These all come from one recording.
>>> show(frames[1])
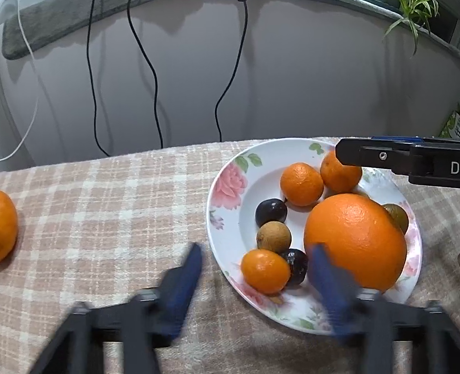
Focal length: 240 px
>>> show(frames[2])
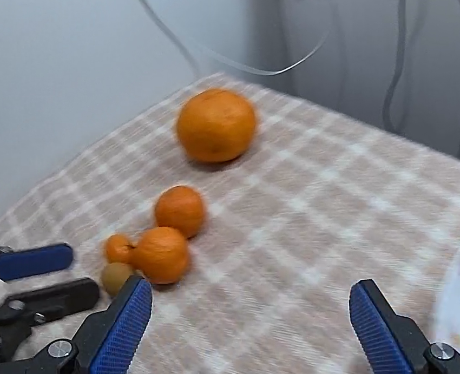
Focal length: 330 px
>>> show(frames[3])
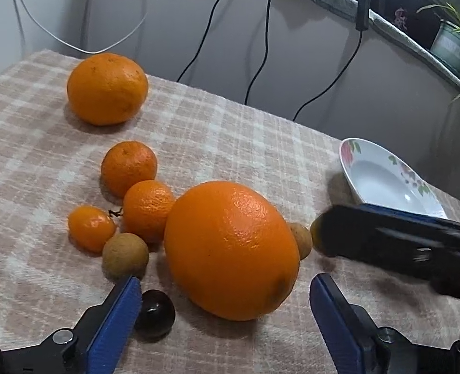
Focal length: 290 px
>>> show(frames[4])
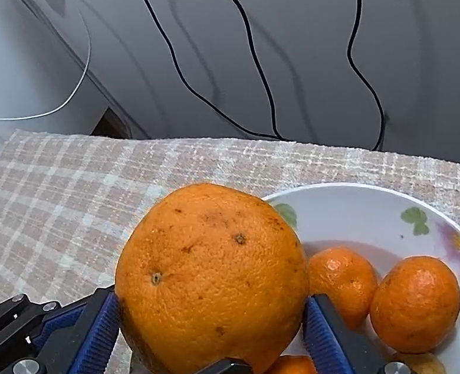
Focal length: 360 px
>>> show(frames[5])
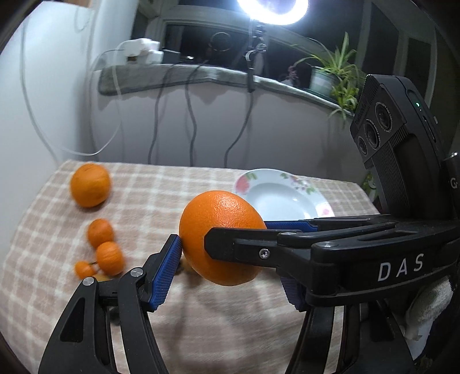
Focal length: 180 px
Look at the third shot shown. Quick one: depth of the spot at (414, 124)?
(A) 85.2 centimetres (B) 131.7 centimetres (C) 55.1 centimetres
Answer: C
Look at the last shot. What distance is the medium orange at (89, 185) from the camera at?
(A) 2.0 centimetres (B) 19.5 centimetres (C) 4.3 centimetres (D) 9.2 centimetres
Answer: B
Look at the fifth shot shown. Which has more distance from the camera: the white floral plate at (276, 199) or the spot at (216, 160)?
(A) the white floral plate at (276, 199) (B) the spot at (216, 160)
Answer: B
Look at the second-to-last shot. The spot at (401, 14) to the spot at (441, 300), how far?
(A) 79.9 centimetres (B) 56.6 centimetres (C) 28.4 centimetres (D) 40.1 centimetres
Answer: C
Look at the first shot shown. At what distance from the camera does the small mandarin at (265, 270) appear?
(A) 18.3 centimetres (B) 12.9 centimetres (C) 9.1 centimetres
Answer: B
